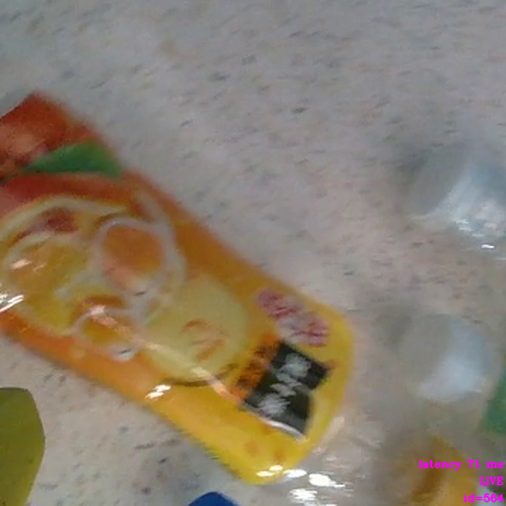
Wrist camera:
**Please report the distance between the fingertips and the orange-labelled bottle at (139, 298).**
The gap from the gripper tips to the orange-labelled bottle at (139, 298) is around 0.080 meters.

